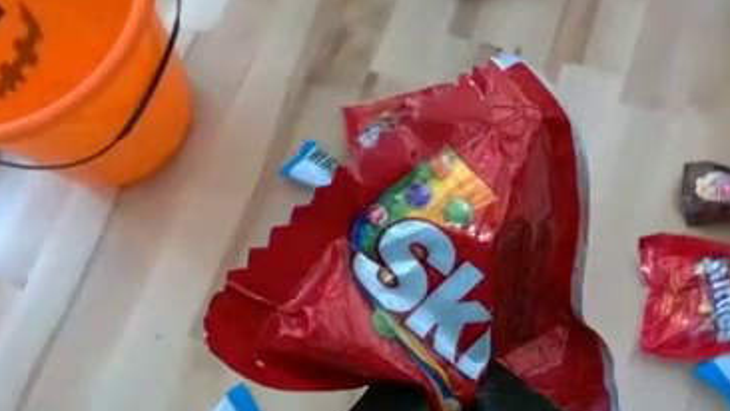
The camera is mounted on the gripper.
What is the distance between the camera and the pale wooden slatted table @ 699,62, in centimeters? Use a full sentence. The distance between the lens and the pale wooden slatted table @ 699,62 is 44.5 cm.
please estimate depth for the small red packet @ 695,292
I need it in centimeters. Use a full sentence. The camera sees the small red packet @ 695,292 at a depth of 36.3 cm.
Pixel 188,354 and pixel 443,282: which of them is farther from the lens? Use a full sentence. Between pixel 443,282 and pixel 188,354, the one that lies farther from the camera is pixel 188,354.
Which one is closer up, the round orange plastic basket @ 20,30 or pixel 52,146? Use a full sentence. Comparing the round orange plastic basket @ 20,30 with pixel 52,146, the nearer to the camera is pixel 52,146.
